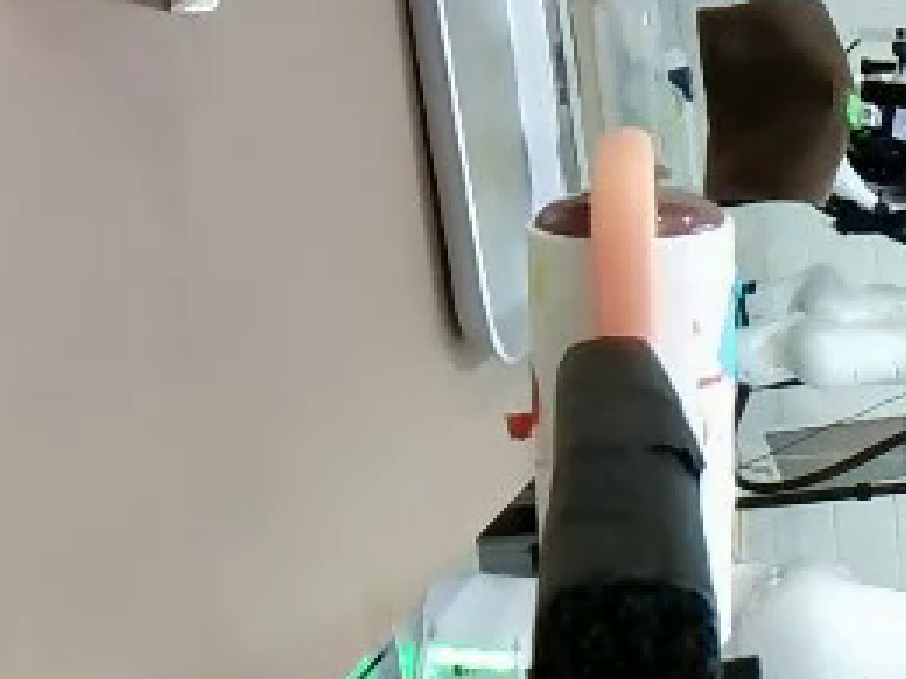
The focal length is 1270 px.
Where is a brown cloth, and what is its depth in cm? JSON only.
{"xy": [778, 71], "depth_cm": 92.9}
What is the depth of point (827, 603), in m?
1.03
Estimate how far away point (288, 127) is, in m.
0.62
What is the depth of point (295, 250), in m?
0.62
